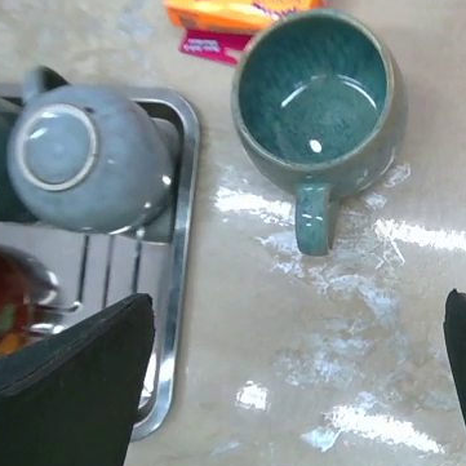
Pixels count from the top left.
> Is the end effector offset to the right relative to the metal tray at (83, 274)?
Yes
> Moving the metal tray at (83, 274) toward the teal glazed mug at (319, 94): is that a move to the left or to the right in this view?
right
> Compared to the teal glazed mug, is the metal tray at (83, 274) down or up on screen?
down
